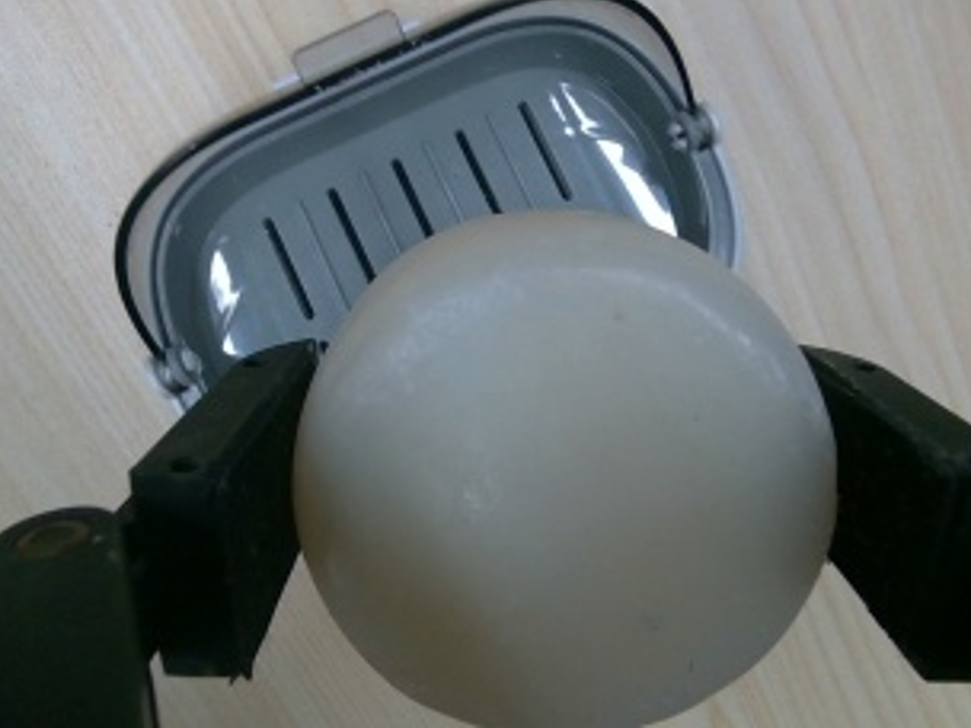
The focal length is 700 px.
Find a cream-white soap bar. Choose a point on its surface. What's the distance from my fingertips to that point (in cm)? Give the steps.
Where the fingertips would meet: pixel (545, 384), depth ≈ 11.2 cm
Cream-white soap bar: pixel (563, 458), depth ≈ 7.5 cm
Ahead = object depth − fingertip depth = 7.5 − 11.2 = -3.7 cm
Right of the fingertips ≈ -0.1 cm
Down from the fingertips ≈ 0.6 cm
Total distance = √(ahead² + right² + down²) = √((-3.7)² + (-0.1)² + 0.6²) = 3.7 cm
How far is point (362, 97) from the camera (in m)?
0.174
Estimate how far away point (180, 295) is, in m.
0.178
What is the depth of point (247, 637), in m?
0.072
